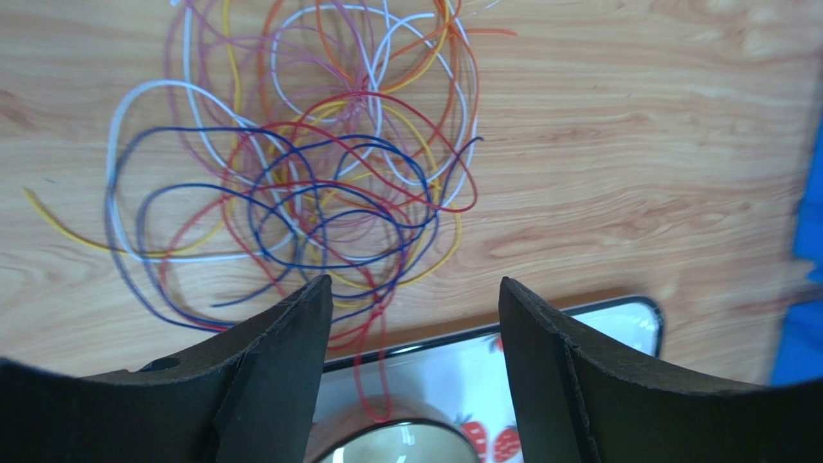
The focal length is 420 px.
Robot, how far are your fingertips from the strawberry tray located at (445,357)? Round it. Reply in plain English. roughly 18 centimeters
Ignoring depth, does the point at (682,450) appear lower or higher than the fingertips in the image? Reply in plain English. The point at (682,450) is lower in the image.
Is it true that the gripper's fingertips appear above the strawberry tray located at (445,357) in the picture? Yes.
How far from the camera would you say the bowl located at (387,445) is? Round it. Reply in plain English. 24 centimeters or so.
